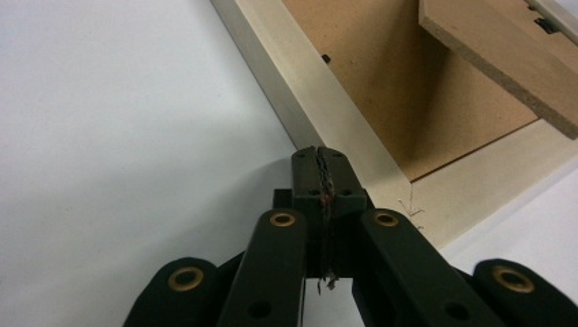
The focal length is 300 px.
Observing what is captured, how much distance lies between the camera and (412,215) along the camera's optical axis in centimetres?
11.2

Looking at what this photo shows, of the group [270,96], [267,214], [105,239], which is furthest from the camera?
[270,96]

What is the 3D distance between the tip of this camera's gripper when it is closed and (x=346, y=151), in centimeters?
1.6

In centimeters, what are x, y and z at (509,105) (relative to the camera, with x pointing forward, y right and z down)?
(19.0, 14.2, -3.8)

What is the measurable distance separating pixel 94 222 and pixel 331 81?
11.7cm

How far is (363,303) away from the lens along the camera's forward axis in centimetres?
7.3

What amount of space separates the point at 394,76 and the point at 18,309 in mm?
201

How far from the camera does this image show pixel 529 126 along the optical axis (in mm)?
178

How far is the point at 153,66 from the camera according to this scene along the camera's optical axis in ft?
0.49

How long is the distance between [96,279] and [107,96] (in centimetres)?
8.1

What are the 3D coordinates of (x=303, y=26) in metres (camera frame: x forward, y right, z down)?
(0.171, 0.008, -0.080)

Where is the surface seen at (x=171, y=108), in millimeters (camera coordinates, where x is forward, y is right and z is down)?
(143, -57, -27)

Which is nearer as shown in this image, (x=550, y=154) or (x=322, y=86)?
(x=322, y=86)

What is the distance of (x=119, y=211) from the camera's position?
0.393 feet

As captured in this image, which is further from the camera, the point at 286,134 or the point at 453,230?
the point at 286,134

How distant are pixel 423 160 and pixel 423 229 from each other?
56 millimetres

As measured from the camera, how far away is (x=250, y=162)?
5.61 inches

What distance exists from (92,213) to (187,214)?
3.6 cm

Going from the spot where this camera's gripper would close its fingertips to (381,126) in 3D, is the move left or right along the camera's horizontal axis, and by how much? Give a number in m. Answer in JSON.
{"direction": "right", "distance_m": 0.040}

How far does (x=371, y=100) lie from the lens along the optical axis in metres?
0.17

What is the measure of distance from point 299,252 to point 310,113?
2.80 inches

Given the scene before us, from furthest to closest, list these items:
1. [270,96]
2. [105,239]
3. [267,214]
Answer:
[270,96] → [105,239] → [267,214]

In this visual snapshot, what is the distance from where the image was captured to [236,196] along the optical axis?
0.441ft

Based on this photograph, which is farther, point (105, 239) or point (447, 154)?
point (447, 154)

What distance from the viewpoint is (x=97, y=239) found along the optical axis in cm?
11.4

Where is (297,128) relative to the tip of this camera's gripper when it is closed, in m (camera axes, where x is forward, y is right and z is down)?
(0.022, -0.006, -0.018)

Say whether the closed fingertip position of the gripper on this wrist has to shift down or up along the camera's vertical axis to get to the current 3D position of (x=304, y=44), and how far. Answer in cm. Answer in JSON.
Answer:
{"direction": "up", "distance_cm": 6.0}
